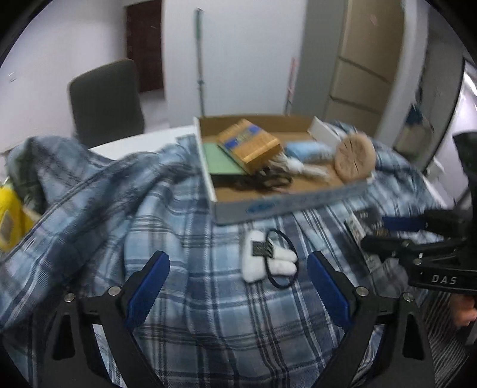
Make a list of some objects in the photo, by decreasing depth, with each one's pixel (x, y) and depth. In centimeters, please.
- gray office chair: [105, 102], 59.3 cm
- green notebook: [218, 162], 22.8 cm
- brown small box: [252, 147], 21.3 cm
- cardboard box: [227, 205], 17.4 cm
- black hair tie: [268, 254], 15.2 cm
- white plush toy: [253, 270], 14.5 cm

